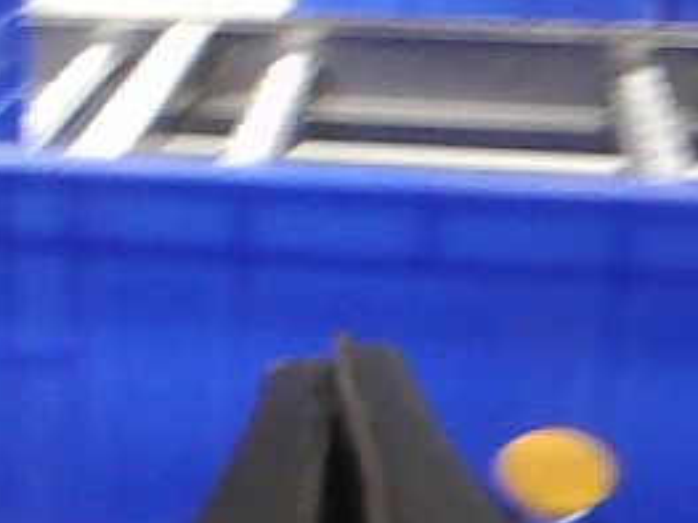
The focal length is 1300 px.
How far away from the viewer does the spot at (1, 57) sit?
70.6 cm
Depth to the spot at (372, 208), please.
45.8 cm
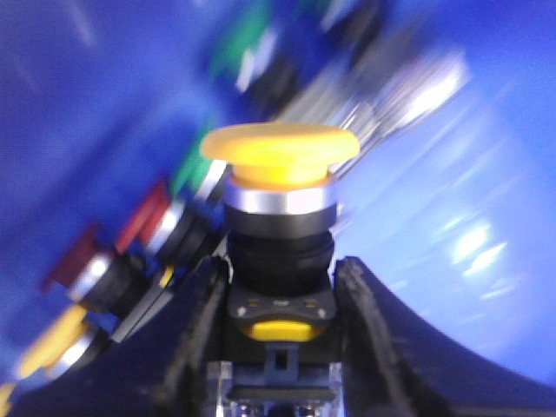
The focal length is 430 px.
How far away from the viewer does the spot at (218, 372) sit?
10.6 cm
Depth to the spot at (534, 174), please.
24.4 cm
